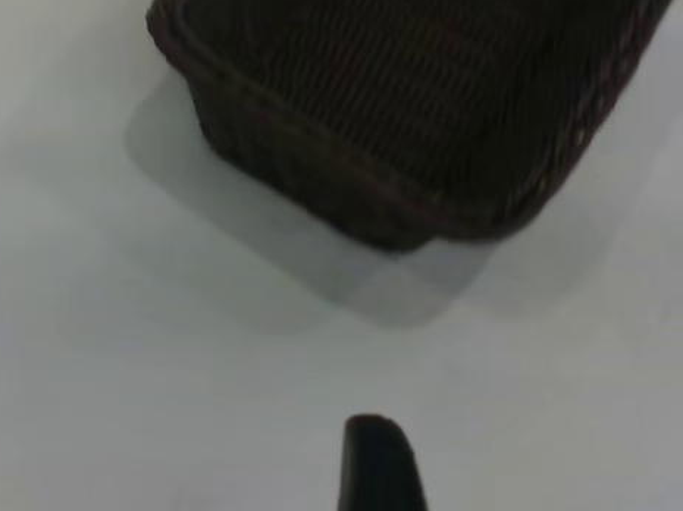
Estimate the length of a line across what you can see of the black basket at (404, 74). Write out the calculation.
Real size ≈ 19.3 cm
Opposite edges: (187, 82), (627, 82)
Apparent size = 627 - 187 = 440 px
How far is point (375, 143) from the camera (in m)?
0.49
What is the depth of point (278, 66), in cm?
50.4
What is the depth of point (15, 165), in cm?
48.7
